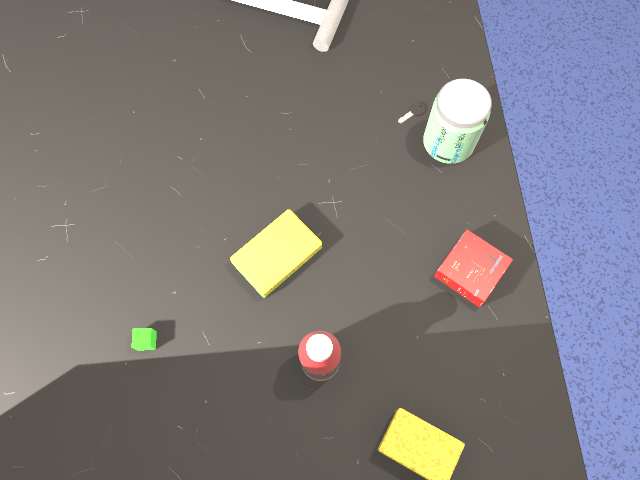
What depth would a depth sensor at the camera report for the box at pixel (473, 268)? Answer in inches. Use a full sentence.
The distance between the camera and the box at pixel (473, 268) comes out to 30.1 inches.
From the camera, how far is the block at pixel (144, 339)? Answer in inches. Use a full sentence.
Looking through the camera, the block at pixel (144, 339) is about 29.2 inches away.
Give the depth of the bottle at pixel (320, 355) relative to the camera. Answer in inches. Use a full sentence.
The photo places the bottle at pixel (320, 355) at a depth of 25.5 inches.
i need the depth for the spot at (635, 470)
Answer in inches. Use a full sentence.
The photo places the spot at (635, 470) at a depth of 54.7 inches.
